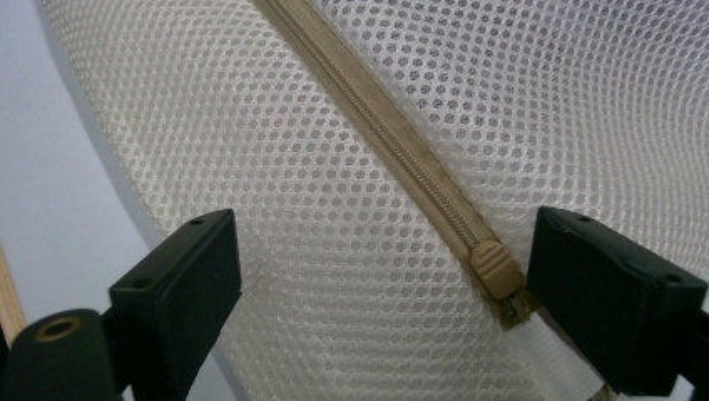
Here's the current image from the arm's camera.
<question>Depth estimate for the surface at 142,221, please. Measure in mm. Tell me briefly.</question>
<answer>The range from the camera to the surface at 142,221 is 120 mm.</answer>
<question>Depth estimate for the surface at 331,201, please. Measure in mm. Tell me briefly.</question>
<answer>The range from the camera to the surface at 331,201 is 105 mm.</answer>
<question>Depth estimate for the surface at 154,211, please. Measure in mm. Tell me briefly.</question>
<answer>The range from the camera to the surface at 154,211 is 115 mm.</answer>
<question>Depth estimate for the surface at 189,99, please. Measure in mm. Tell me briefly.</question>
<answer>The range from the camera to the surface at 189,99 is 121 mm.</answer>
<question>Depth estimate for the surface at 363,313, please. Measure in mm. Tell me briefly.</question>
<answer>The range from the camera to the surface at 363,313 is 101 mm.</answer>
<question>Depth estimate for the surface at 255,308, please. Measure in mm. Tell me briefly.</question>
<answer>The range from the camera to the surface at 255,308 is 106 mm.</answer>
